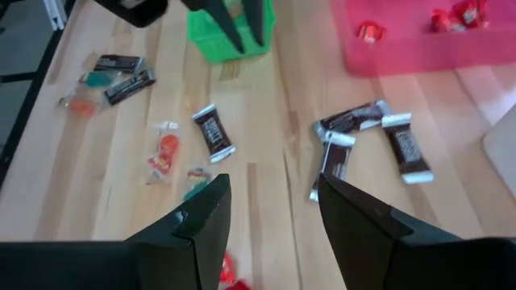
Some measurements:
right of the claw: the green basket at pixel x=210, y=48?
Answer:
no
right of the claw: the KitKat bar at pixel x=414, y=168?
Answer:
yes
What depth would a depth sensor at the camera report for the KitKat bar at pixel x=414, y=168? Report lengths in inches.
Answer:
11
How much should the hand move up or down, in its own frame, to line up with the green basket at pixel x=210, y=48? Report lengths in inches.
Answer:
up 2
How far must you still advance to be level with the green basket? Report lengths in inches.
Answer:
11
